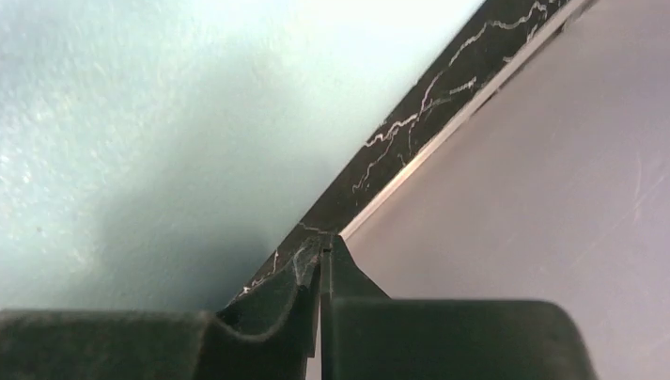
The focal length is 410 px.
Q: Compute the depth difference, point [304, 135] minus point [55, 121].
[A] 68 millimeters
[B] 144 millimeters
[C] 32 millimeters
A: A
